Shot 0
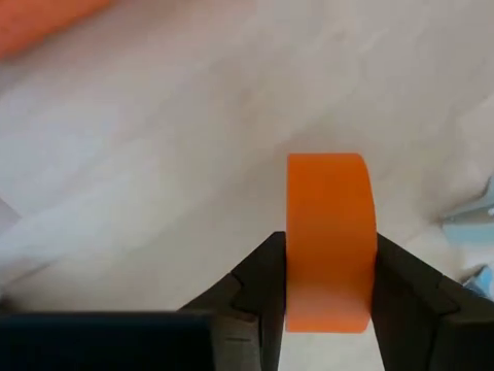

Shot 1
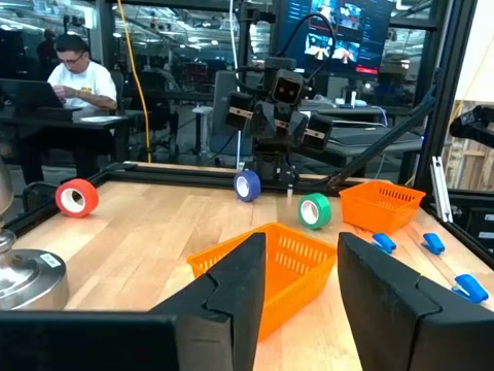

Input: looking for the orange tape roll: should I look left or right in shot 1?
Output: Left.
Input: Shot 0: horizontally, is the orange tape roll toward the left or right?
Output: Right.
